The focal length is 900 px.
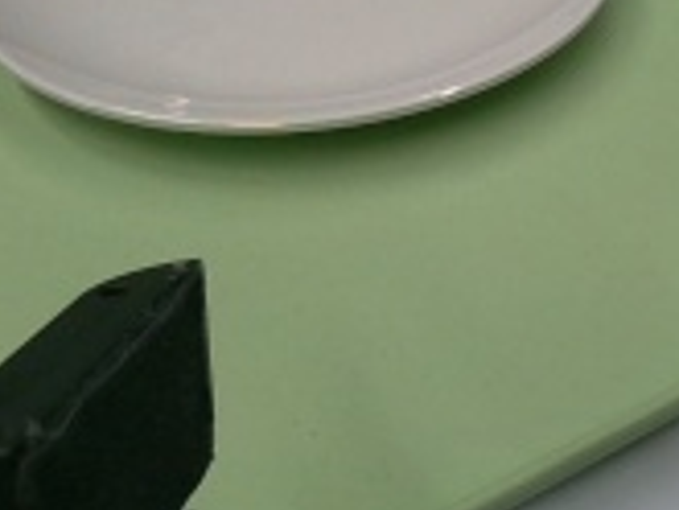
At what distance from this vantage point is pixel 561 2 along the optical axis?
270 mm

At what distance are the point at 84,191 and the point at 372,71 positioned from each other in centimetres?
8.8

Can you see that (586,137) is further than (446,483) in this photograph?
Yes

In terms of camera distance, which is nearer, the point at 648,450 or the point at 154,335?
the point at 154,335

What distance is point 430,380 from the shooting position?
19.0cm

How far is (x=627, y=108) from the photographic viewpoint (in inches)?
9.61

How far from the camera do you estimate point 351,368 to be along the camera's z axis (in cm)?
19.5

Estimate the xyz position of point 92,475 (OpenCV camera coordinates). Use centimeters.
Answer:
(-1.9, 1.7, 7.3)

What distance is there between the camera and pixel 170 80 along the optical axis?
0.274 meters

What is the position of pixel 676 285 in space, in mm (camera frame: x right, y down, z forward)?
(78, 7, 198)

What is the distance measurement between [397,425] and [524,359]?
0.031 metres

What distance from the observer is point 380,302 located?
0.207m

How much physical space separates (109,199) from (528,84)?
4.74 inches

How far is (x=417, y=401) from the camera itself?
0.614ft

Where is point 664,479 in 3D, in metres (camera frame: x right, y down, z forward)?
(0.064, 0.044, 0.169)

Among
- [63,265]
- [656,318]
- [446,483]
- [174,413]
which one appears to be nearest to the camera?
[174,413]

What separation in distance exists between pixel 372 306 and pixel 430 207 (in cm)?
3.4

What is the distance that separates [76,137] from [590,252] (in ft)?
0.480

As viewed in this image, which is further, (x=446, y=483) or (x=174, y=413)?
(x=446, y=483)

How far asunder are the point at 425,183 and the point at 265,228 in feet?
0.139

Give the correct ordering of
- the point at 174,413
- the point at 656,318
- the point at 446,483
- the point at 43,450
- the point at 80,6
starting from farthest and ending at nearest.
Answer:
the point at 80,6
the point at 656,318
the point at 446,483
the point at 174,413
the point at 43,450

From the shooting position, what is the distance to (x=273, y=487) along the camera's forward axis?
178 millimetres

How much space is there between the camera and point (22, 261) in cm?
23.0
